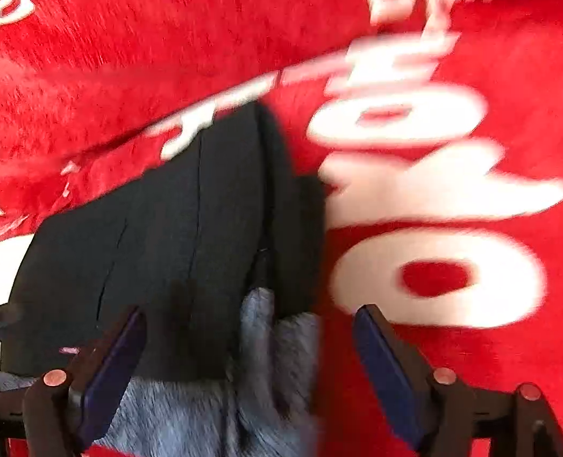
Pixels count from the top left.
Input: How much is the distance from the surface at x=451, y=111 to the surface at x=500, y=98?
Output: Approximately 4.7 cm
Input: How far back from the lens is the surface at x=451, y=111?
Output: Approximately 21.4 cm
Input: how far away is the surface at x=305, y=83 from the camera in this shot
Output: Approximately 30.6 cm
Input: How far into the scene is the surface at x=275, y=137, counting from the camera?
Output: Approximately 18.4 cm
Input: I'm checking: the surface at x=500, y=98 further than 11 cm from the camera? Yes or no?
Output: Yes
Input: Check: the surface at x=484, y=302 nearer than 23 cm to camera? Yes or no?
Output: Yes
